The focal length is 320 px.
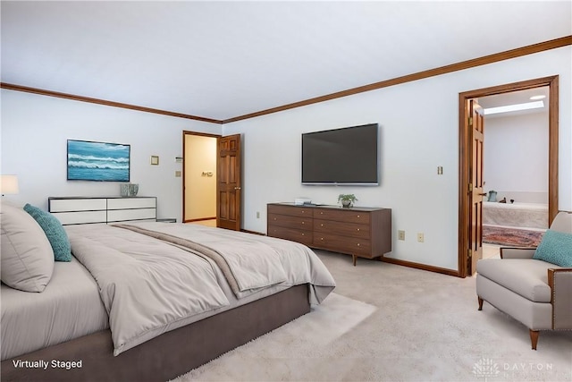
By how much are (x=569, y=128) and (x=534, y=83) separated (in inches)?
21.2

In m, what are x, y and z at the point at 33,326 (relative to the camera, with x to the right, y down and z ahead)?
(-1.01, 0.54, 1.30)

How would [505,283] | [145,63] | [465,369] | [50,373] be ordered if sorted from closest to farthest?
[50,373] < [465,369] < [505,283] < [145,63]

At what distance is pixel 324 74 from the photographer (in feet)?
13.1

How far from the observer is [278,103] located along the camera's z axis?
545 cm

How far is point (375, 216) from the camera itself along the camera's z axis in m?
3.92

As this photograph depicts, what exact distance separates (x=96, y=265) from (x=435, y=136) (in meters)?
3.63

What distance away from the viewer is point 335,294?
301 cm

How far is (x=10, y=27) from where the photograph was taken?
2.78m

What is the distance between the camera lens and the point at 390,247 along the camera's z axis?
165 inches

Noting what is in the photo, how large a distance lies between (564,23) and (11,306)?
4.11 m

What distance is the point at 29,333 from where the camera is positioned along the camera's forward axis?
1.29 metres

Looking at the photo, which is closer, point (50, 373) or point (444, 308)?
point (50, 373)

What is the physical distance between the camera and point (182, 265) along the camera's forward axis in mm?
1826

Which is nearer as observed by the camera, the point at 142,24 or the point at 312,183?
the point at 142,24

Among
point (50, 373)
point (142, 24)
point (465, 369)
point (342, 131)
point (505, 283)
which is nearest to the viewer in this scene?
point (50, 373)

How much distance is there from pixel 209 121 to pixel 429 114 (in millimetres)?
4361

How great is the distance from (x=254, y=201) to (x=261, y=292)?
13.9 ft

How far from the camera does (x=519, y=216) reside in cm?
625

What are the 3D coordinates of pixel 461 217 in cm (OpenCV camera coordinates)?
(195, 30, 360)

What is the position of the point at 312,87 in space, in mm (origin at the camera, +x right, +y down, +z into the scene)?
(368, -1449, 4531)

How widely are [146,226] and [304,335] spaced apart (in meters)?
1.87

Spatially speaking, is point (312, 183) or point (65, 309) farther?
point (312, 183)
